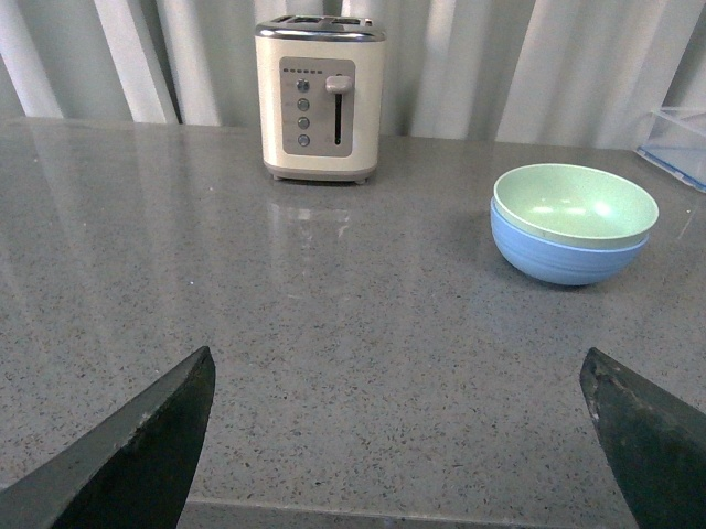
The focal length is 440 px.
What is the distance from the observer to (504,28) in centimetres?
69.8

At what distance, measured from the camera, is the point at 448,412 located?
27.0cm

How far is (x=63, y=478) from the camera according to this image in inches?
2.43

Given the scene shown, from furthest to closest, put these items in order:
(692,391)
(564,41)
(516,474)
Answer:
(564,41) → (692,391) → (516,474)

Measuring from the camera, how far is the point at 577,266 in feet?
1.149

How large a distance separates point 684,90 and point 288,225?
724 mm

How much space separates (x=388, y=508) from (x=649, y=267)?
366 millimetres

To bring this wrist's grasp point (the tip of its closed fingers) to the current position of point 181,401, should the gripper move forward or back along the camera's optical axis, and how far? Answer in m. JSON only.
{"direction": "back", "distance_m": 0.020}

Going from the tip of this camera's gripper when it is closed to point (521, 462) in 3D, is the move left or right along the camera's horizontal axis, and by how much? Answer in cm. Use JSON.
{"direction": "right", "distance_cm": 8.5}

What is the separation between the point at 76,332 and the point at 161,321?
2.33 inches

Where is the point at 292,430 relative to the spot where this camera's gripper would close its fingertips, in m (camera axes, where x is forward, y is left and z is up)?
(0.154, 0.044, -0.071)

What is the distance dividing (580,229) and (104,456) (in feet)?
1.512

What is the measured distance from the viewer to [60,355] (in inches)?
11.86

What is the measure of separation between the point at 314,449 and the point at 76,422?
0.141 metres

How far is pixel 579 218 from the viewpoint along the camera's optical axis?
44.1 cm

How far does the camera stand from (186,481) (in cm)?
8.7

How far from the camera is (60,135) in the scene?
2.451ft

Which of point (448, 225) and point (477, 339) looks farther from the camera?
point (448, 225)

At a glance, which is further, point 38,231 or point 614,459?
point 38,231

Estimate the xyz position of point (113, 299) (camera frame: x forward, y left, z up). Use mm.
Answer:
(357, 195, -23)

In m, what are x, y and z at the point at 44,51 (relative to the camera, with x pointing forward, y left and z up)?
(0.744, 0.525, 0.375)

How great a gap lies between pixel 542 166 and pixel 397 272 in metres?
0.184

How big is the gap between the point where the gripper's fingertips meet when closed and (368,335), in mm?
229

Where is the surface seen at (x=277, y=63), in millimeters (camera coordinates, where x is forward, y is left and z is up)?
(483, 83, 229)

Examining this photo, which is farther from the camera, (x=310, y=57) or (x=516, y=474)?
(x=310, y=57)

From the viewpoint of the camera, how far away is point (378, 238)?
0.461m

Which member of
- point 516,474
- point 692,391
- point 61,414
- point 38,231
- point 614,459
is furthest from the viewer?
point 38,231
